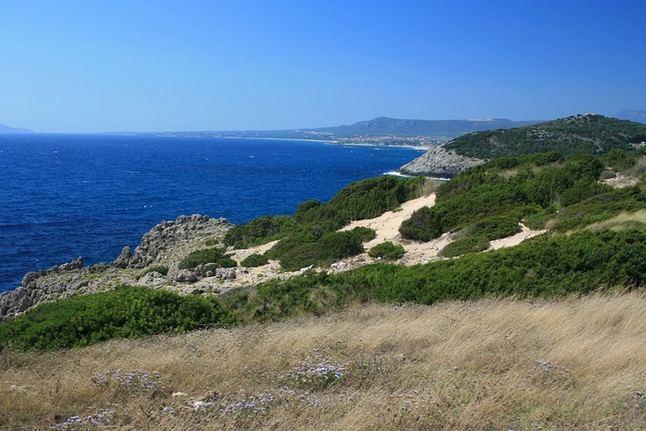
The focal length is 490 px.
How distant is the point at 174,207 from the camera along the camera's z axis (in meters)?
53.7

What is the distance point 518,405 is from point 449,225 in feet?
55.4

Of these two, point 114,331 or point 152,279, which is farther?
point 152,279

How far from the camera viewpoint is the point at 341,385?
17.3 feet

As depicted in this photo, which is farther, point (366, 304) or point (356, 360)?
point (366, 304)

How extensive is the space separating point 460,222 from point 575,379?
1603 cm

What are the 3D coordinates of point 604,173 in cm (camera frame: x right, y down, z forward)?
(1402, -207, 2436)

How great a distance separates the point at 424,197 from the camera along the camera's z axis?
95.0ft

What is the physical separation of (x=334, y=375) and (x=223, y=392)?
1188 millimetres

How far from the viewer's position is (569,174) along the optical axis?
75.4ft

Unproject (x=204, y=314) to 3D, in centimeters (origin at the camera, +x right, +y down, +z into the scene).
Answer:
(-215, 179, 887)

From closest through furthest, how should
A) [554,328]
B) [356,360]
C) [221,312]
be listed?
1. [356,360]
2. [554,328]
3. [221,312]

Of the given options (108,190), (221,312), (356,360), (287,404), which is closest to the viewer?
(287,404)

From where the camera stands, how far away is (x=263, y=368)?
18.8 feet

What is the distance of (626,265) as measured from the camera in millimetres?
9742

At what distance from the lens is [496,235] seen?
17406 millimetres

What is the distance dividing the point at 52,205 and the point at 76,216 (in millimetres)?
7286

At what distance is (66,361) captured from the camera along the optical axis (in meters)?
6.03

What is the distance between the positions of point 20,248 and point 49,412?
1274 inches

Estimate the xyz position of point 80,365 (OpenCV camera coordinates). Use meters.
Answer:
(-2.88, 1.79, 5.80)

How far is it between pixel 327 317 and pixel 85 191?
60776 mm

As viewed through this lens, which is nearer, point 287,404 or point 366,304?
point 287,404

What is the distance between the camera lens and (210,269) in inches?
818
